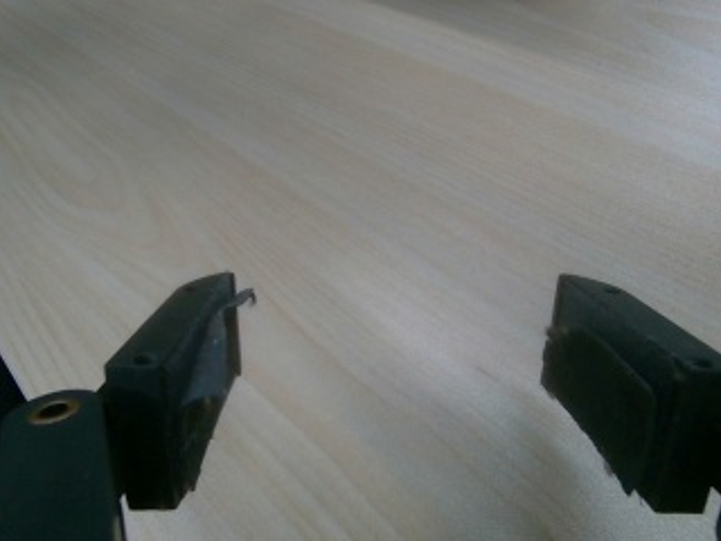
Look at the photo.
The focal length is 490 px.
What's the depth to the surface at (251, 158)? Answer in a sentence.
Its depth is about 7.5 in.
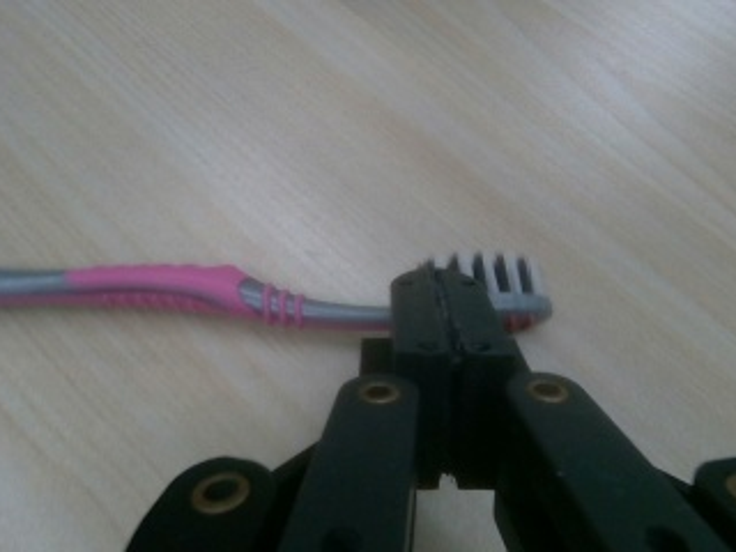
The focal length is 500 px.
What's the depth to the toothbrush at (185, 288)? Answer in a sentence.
Its depth is about 4.7 in.
